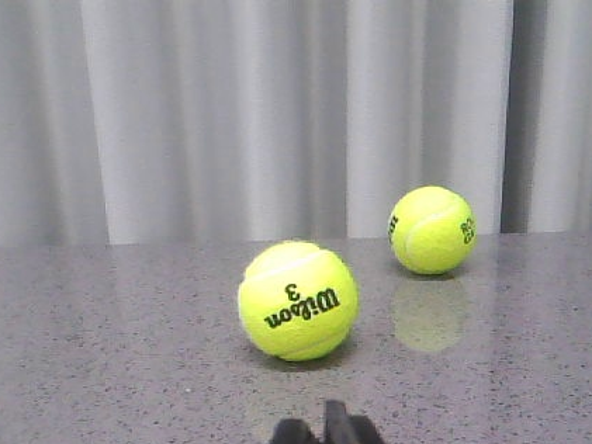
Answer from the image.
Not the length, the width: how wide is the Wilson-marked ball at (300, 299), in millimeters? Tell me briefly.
The width of the Wilson-marked ball at (300, 299) is 66 mm.
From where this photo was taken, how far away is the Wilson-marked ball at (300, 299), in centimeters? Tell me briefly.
Measured from the camera, the Wilson-marked ball at (300, 299) is 36.5 cm away.
